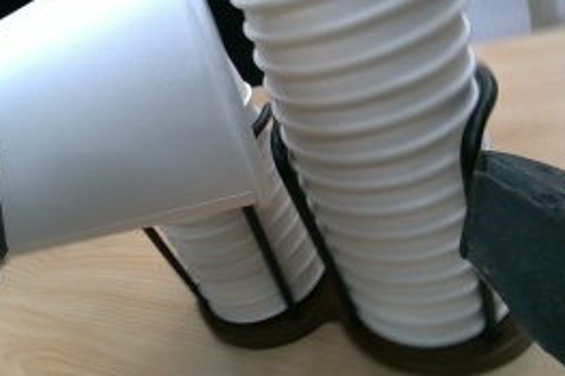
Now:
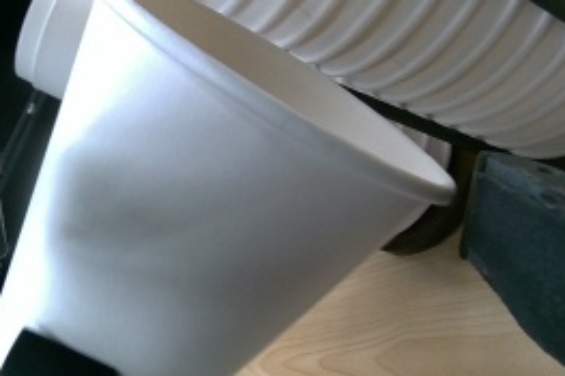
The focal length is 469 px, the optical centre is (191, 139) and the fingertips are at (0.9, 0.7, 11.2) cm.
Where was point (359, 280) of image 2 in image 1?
[171, 341]
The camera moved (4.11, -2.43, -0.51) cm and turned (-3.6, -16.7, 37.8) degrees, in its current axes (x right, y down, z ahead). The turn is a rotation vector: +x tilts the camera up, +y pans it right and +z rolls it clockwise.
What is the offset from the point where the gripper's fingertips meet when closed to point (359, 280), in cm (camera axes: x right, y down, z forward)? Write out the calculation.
Same point in image 1: (171, 341)
Lens distortion: small
Corrected for the turn = (171, 341) rotated by (3.6, 16.7, -37.8) degrees = (426, 245)
Shift in x = 426 - 359 = 67 px
Pixels from centre = 426 - 191 = 235 px
Depth = (focal length · move right - pixels from centre · move ahead) / shift = (469 · 4.11 - 235 · (-0.51)) / 67 = (1927.59 - (-119.85)) / 67 = 2047.44 / 67 = 30.6 cm
Right of the camera = (x - centre x) · depth / focal length = (359 - 191) · 30.6 / 469 = 11.0 cm
Down from the camera = (y - centre y) · depth / focal length = (280 - 139) · 30.6 / 469 = 9.2 cm
From the fingertips = (right, down, depth) - fingertips = (11.0, 9.2, 30.6) - (0.9, 0.7, 11.2) = (10.1, 8.5, 19.4) cm
Between the fingers? no
